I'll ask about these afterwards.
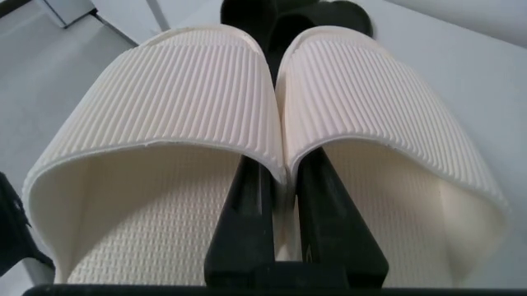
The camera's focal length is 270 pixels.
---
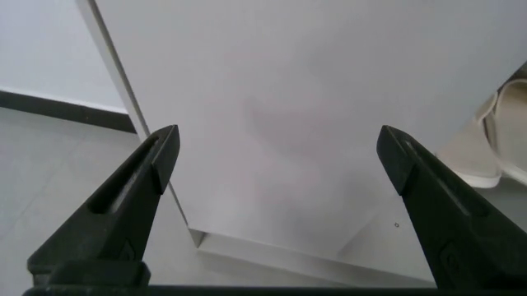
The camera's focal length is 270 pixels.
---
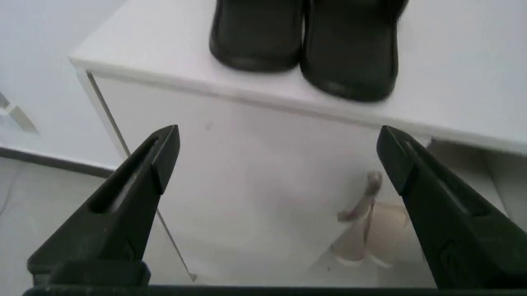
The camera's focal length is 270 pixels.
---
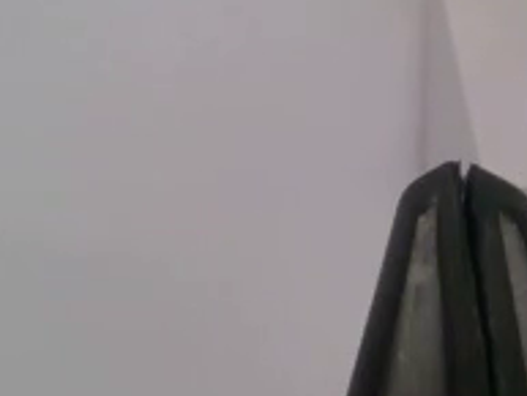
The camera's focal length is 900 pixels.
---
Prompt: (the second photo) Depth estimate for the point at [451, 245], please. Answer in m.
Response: 0.08m

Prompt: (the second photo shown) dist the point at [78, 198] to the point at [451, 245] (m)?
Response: 0.64m

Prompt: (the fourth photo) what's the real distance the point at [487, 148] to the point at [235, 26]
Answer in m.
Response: 0.25m

